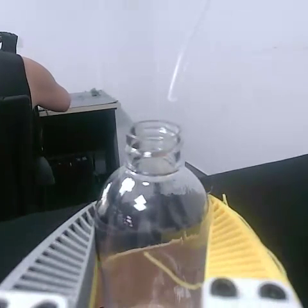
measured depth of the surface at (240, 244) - 10 centimetres.
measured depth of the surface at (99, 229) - 11 centimetres.
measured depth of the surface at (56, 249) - 9 centimetres.
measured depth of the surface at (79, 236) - 10 centimetres.
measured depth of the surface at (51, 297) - 8 centimetres.
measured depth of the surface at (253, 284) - 8 centimetres.
